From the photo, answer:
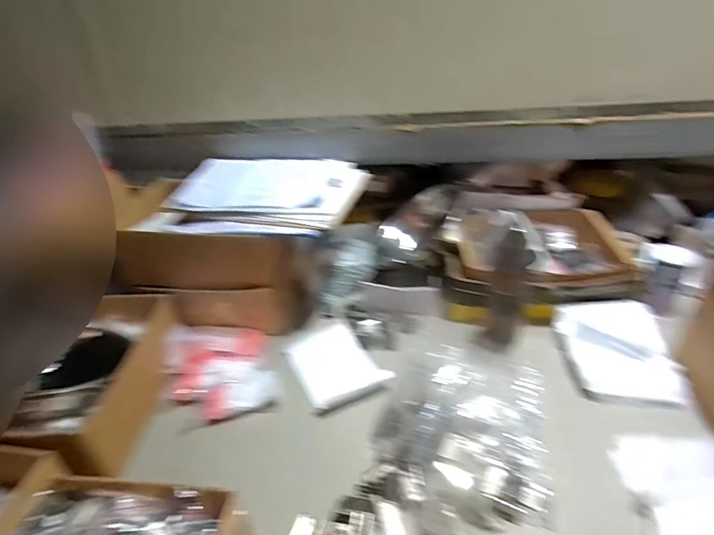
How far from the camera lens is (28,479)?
1.729 ft

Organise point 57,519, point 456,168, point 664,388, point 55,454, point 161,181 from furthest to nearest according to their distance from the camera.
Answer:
point 456,168 → point 161,181 → point 664,388 → point 55,454 → point 57,519

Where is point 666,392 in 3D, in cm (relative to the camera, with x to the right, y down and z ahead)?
(49.0, 19.8, 68.9)

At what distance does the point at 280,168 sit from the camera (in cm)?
87.7

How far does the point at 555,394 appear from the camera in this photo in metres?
0.69

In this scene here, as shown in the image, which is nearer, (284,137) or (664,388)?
(664,388)

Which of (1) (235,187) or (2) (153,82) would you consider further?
(2) (153,82)

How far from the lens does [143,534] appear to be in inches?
18.20

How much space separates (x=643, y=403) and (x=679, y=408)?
48mm

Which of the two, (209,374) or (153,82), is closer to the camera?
(209,374)

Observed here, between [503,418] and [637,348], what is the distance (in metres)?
0.29

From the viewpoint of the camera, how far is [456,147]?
99.9 cm

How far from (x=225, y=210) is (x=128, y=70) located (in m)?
0.45

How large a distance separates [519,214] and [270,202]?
1.646 ft

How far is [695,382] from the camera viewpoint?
2.209ft

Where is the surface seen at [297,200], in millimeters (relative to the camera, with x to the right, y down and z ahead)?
(-111, -125, 810)

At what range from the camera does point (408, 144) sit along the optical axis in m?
0.99

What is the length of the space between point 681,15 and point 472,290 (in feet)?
2.01

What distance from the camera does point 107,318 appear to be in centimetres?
82.0

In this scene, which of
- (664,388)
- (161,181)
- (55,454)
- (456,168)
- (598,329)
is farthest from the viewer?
(456,168)

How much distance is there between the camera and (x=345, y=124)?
3.198ft

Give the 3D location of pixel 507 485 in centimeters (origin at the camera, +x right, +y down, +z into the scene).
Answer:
(19.5, 28.3, 56.6)

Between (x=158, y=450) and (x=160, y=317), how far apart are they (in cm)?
23.8
